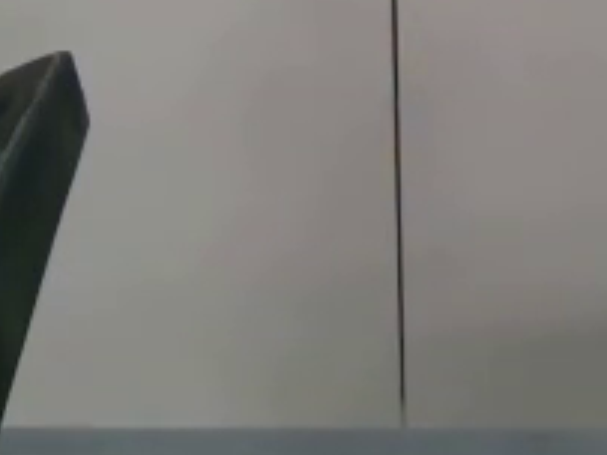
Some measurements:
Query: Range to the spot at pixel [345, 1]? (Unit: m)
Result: 0.53 meters
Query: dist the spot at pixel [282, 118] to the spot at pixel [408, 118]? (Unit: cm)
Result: 8 centimeters
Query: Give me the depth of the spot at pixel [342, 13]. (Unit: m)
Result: 0.54 meters
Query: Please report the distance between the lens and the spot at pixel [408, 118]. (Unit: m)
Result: 0.58 meters
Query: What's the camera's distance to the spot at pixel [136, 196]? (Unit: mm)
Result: 639 millimeters
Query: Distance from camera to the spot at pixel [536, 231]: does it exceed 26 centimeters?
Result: yes
